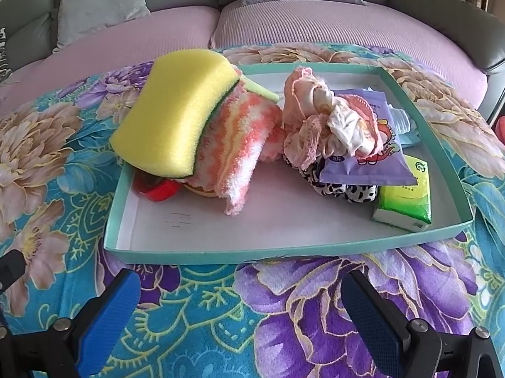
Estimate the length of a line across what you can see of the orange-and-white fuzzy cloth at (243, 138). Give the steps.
Physical size ≈ 8.2 cm
Edges: (205, 191), (271, 101)
Size in pixels = sqrt((271 - 205)^2 + (191 - 101)^2) = 112 px
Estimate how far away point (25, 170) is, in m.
0.271
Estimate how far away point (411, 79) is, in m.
0.290
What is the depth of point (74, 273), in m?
0.185
